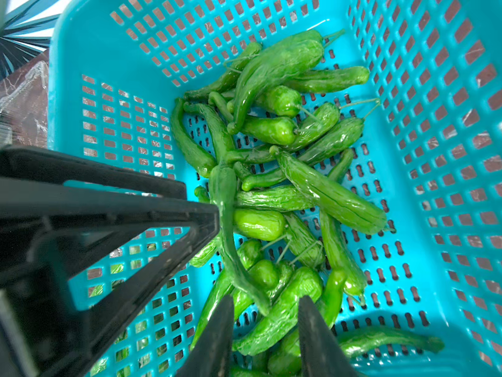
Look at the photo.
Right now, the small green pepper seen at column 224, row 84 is 20.0 cm from the gripper tips.
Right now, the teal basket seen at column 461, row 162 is 12.5 cm from the gripper tips.
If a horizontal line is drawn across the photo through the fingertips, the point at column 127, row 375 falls below it.
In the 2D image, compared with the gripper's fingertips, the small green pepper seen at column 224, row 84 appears higher.
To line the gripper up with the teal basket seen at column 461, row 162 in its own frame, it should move 10.6 cm to the right and 4.7 cm up.
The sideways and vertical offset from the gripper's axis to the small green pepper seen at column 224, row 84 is 4.4 cm to the left and 7.8 cm up.
